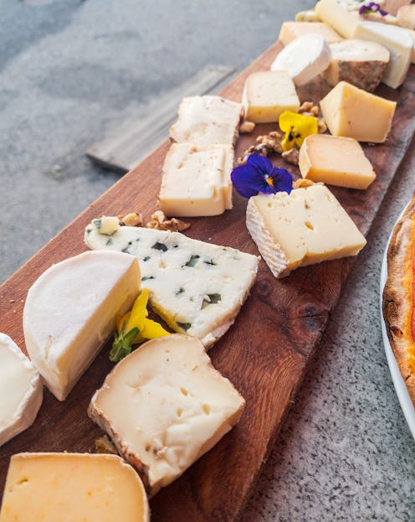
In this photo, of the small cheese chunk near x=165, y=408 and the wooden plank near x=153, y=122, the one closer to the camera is the small cheese chunk.
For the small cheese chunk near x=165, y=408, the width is 0.07 m.
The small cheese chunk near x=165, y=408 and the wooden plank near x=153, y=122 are 0.48 m apart.
